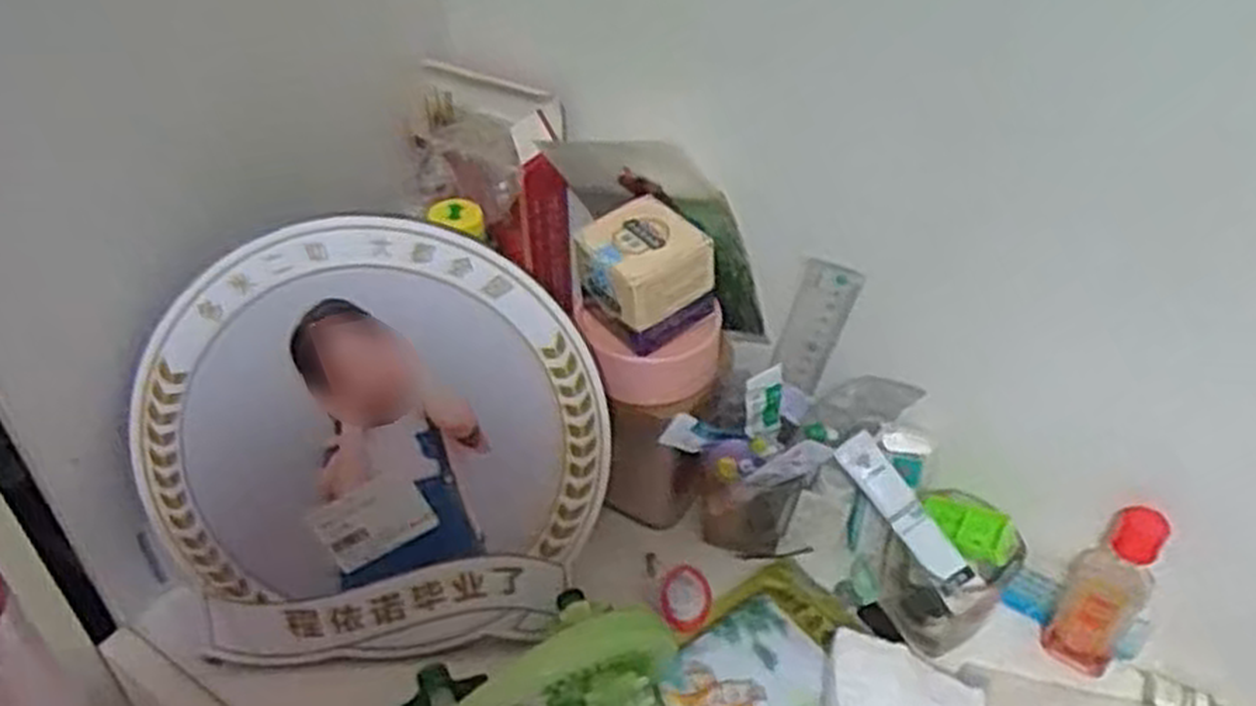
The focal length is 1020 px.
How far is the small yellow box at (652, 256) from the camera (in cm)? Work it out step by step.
Endpoints: (590, 295), (698, 228)
True span ≈ 7.0 cm
Span in pixels = √((698 - 590)² + (295 - 228)²) = 127 px
Distance from the camera = focal length × true span / span in pixels = 1020 × 7.0 / 127 = 56.2 cm
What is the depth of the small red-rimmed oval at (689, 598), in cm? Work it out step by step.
Endpoints: (684, 563), (684, 634)
True span ≈ 4.2 cm
Span in pixels = 634 - 563 = 71 px
Distance from the camera = focal length × true span / span in pixels = 1020 × 4.2 / 71 = 60.3 cm
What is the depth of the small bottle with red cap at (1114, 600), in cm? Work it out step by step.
Endpoints: (1147, 506), (1068, 664)
True span ≈ 9.4 cm
Span in pixels = √((1147 - 1068)² + (664 - 506)²) = 177 px
Distance from the camera = focal length × true span / span in pixels = 1020 × 9.4 / 177 = 54.2 cm
